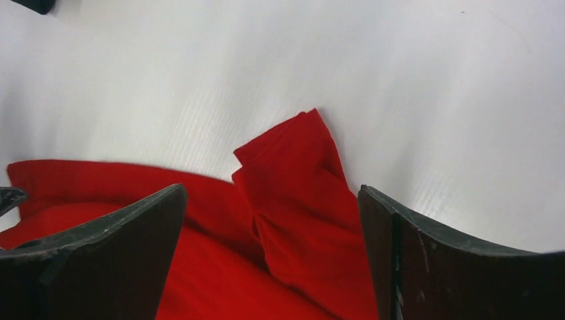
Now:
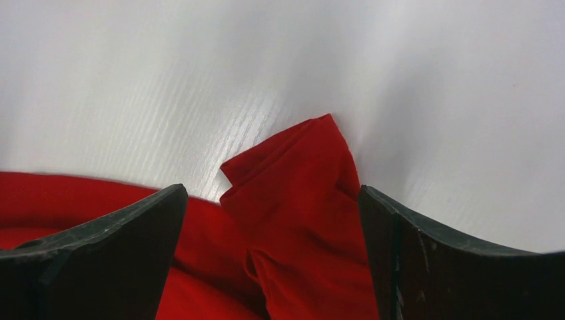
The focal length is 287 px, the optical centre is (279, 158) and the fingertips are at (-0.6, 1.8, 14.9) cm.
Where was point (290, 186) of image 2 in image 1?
[286, 165]
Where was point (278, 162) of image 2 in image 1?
[277, 146]
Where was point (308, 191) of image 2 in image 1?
[299, 169]
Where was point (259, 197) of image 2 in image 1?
[262, 174]
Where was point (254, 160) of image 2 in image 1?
[259, 146]
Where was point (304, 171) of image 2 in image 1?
[296, 153]
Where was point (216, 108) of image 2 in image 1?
[232, 106]
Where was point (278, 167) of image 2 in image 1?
[277, 150]
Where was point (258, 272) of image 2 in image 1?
[260, 234]
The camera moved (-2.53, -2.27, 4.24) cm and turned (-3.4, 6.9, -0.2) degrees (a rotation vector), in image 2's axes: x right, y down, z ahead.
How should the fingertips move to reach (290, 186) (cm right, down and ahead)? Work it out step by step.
In image 1: (286, 165)
Lens distortion: small
Without the rotation = (286, 165) rotated by (3.4, -6.9, 0.2) degrees = (251, 148)
Parallax in x = 251 - 290 = -39 px
Pixels from centre = 251 - 279 = -28 px
Depth = (focal length · move right - pixels from centre · move ahead) / parallax = (287 · (-2.53) - (-28) · 4.24) / (-39) = (-726.11 - (-118.72)) / (-39) = -607.39 / (-39) = 15.6 cm
Right of the camera = (x - centre x) · depth / focal length = (290 - 279) · 15.6 / 287 = 0.6 cm
Down from the camera = (y - centre y) · depth / focal length = (186 - 158) · 15.6 / 287 = 1.5 cm
From the fingertips = (right, down, depth) - fingertips = (0.6, 1.5, 15.6) - (-0.6, 1.8, 14.9) = (1.2, -0.3, 0.7) cm
Between the fingers? maybe
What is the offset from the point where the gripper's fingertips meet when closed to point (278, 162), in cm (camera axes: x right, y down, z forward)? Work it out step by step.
In image 1: (277, 146)
Lens distortion: small
Without the rotation = (277, 146) rotated by (3.4, -6.9, 0.2) degrees = (242, 129)
Parallax in x = 242 - 278 = -36 px
Pixels from centre = 242 - 279 = -37 px
Depth = (focal length · move right - pixels from centre · move ahead) / parallax = (287 · (-2.53) - (-37) · 4.24) / (-36) = (-726.11 - (-156.88)) / (-36) = -569.23 / (-36) = 15.8 cm
Right of the camera = (x - centre x) · depth / focal length = (278 - 279) · 15.8 / 287 = -0.1 cm
Down from the camera = (y - centre y) · depth / focal length = (162 - 158) · 15.8 / 287 = 0.2 cm
From the fingertips = (right, down, depth) - fingertips = (-0.1, 0.2, 15.8) - (-0.6, 1.8, 14.9) = (0.5, -1.6, 0.9) cm
Between the fingers? no
